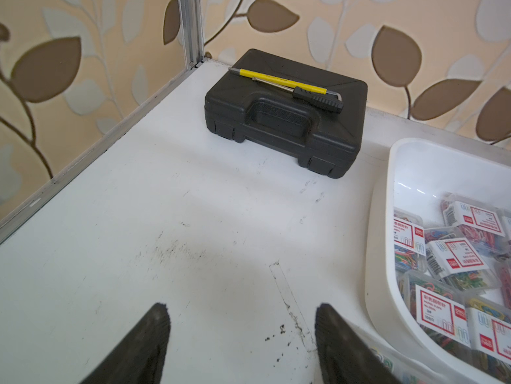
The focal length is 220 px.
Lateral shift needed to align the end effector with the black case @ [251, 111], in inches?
0.5 inches to the right, roughly.
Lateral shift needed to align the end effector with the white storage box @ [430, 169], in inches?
10.0 inches to the right, roughly.
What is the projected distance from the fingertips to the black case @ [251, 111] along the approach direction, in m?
Close to 0.283 metres.
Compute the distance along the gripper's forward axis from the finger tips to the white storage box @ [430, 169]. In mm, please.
214 millimetres or so.
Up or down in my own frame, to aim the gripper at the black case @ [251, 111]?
The gripper should go up.
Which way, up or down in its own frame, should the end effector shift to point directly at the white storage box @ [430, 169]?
It's down.
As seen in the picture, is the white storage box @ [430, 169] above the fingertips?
Yes.
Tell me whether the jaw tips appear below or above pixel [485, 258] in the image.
In the image, the jaw tips are below pixel [485, 258].
